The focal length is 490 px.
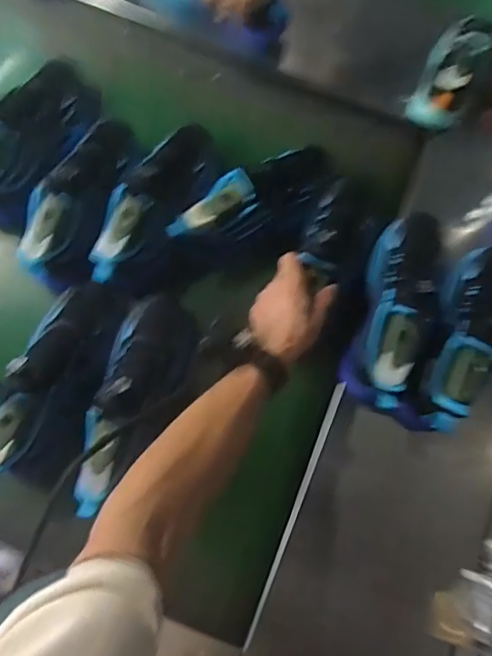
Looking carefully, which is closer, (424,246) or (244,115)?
(424,246)

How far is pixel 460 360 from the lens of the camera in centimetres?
57.5

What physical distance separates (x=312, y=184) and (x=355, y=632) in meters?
0.59

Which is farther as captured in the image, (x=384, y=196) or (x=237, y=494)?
(x=384, y=196)

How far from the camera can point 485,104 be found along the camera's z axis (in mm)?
770

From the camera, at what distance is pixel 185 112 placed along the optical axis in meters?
0.74

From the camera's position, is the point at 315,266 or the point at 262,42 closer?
the point at 315,266

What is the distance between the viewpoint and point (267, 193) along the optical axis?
2.295ft

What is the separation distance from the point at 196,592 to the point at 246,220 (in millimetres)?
482

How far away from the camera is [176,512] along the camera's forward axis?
379 millimetres

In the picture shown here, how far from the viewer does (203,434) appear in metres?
0.42

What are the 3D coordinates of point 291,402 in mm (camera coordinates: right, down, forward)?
(60, 98, 646)

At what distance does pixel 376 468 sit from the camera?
2.140 feet

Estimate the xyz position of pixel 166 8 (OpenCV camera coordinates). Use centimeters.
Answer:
(-13.0, -52.2, 80.3)

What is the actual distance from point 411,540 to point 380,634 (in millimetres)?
115

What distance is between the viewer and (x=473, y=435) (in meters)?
0.63

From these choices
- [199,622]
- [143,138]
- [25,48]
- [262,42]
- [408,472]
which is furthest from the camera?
[25,48]

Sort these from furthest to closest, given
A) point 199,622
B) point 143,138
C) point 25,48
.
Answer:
1. point 25,48
2. point 143,138
3. point 199,622

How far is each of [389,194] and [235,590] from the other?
1.927 ft

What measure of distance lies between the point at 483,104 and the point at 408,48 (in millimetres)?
203

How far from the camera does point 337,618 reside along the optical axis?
60.2cm

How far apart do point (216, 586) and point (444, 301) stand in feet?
1.53

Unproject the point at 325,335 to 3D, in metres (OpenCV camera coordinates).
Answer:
(0.107, 0.009, 0.664)
